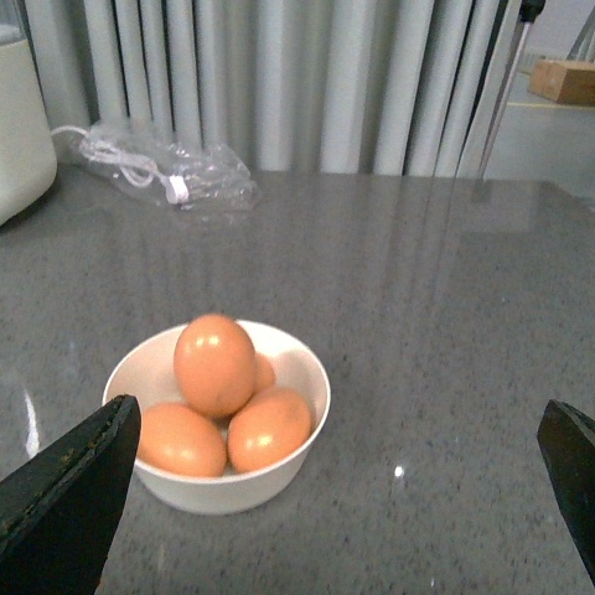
Query: Determine the physical width of the egg at pixel (215, 352). A rough figure will do.
Result: 4 cm
